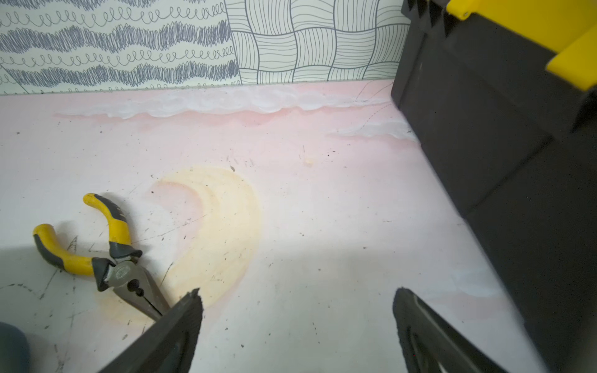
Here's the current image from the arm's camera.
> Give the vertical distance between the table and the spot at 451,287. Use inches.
roughly 0.0 inches
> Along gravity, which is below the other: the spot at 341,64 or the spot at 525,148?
the spot at 341,64
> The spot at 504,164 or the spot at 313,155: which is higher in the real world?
the spot at 504,164
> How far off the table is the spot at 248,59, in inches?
roughly 1.6 inches
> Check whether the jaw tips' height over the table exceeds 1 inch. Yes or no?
yes
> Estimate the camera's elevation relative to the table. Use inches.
roughly 6.9 inches
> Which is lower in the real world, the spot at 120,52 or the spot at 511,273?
the spot at 511,273
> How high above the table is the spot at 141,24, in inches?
roughly 3.5 inches
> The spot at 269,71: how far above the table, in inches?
roughly 0.8 inches
